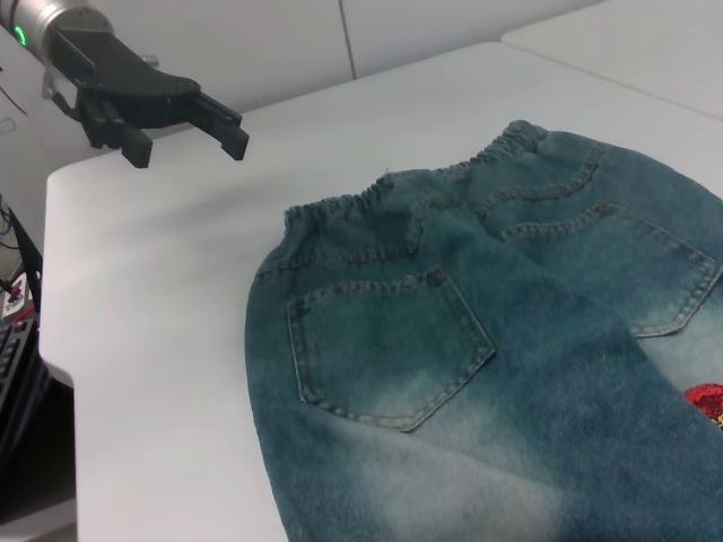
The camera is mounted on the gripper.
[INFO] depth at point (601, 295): 41.2 centimetres
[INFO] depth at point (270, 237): 56.6 centimetres
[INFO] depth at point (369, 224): 53.2 centimetres
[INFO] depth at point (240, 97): 85.3 centimetres
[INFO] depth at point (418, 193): 55.1 centimetres
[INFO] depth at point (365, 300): 45.4 centimetres
